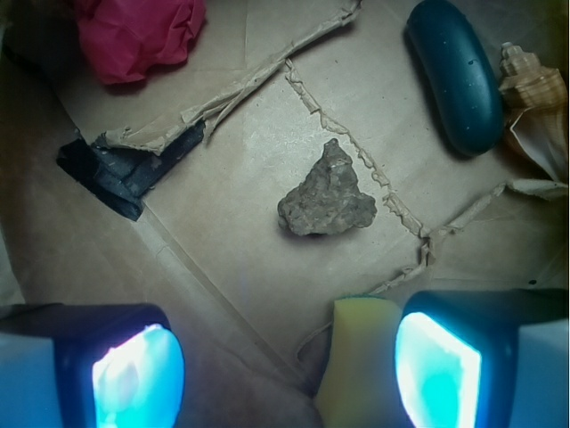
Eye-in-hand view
Measured from the camera, the brown rock at (327, 193) is 10 cm away.
Measured from the camera, the green sponge at (361, 365) is 10 cm away.
Of the two, the surface at (307, 32) and the shell at (533, 98), the one nearest the camera is the shell at (533, 98).
The real-world distance between the green sponge at (361, 365) and the surface at (402, 135) is approximately 10 cm.
The scene depth at the surface at (557, 218) is 12 cm.
